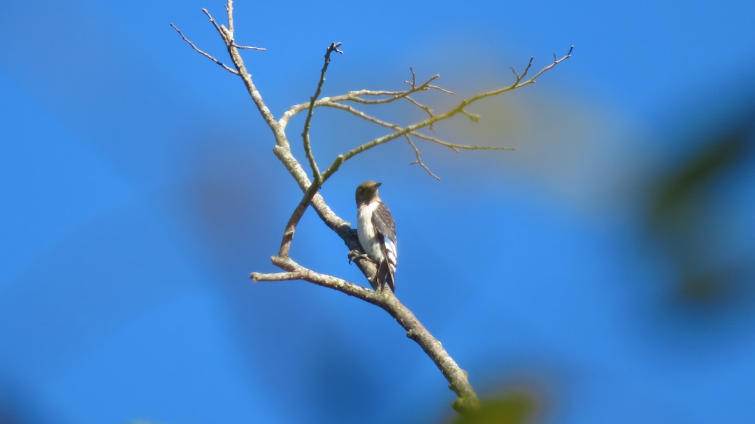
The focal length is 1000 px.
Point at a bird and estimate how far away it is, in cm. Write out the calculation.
Pixel: (377, 232)
Opposite edges: (365, 181), (392, 291)
Span in pixels = sqrt((392 - 365)^2 + (291 - 181)^2) = 113 px
True span: about 24.1 cm
Distance from the camera = focal length * true span / span in pixels = 1000 * 24.1 / 113 = 213.3 cm
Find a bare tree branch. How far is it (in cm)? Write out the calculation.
Pixel: (397, 315)
Opposite edges: (273, 256), (477, 399)
Span in pixels = sqrt((477 - 273)^2 + (399 - 256)^2) = 249 px
True span: about 39.6 cm
Distance from the camera = focal length * true span / span in pixels = 1000 * 39.6 / 249 = 159.0 cm
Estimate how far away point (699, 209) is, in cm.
76.9
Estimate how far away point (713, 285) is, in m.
0.77
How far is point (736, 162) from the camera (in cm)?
75.3
